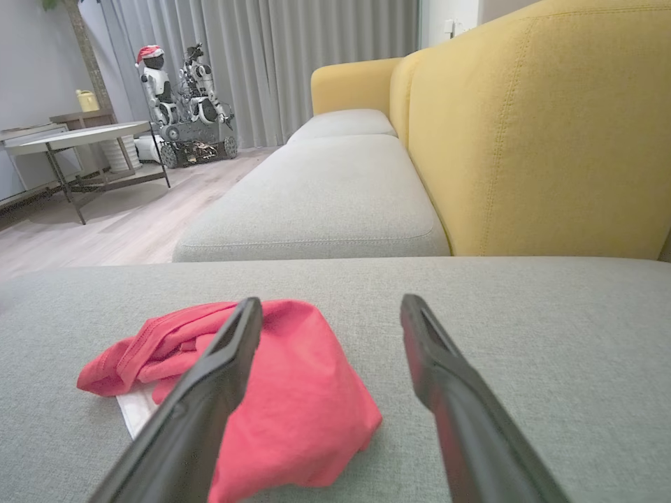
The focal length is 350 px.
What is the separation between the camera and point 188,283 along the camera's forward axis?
17.65 inches

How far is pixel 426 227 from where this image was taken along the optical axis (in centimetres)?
67.4

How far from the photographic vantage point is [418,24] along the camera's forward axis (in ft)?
10.795

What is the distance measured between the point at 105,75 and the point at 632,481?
14.468 feet

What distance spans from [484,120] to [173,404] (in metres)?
0.581

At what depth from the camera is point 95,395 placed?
0.906ft

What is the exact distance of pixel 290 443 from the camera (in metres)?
0.180

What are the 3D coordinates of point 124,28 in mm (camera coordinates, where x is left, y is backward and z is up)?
(2116, -3474, 2238)

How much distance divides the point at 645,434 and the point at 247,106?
4026 mm

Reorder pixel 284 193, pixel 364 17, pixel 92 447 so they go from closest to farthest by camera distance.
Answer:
pixel 92 447 < pixel 284 193 < pixel 364 17

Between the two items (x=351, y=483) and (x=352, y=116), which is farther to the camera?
(x=352, y=116)

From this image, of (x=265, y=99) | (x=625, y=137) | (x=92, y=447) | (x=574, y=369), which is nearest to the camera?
(x=92, y=447)

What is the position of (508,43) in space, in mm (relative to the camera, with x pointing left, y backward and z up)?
(-241, -502, 290)

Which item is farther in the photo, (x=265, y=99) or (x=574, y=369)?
(x=265, y=99)

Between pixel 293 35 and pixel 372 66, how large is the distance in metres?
1.204

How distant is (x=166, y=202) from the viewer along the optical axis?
7.173 ft

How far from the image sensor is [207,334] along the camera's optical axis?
0.252m

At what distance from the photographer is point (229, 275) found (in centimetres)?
46.0

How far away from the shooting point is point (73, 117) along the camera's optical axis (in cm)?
254.5

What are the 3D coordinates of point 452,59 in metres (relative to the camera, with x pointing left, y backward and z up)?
(-0.252, -0.778, 0.415)

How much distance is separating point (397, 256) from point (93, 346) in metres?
0.482

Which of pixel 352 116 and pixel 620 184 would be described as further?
pixel 352 116

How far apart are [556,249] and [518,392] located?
0.381 m
